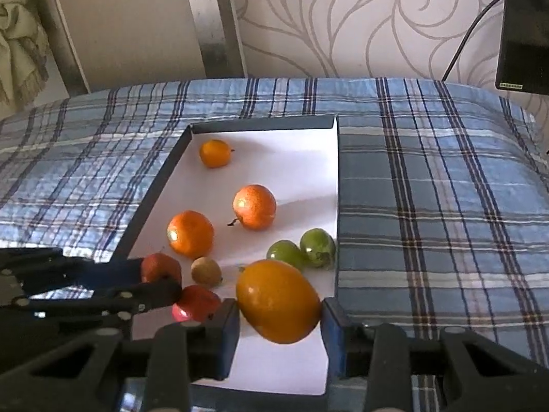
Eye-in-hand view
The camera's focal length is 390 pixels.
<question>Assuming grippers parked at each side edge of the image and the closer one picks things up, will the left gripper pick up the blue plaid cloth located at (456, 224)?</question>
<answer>no</answer>
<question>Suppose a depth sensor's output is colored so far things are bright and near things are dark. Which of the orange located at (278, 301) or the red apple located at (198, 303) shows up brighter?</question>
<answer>the red apple</answer>
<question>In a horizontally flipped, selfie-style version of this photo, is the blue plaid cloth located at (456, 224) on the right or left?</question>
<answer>left</answer>
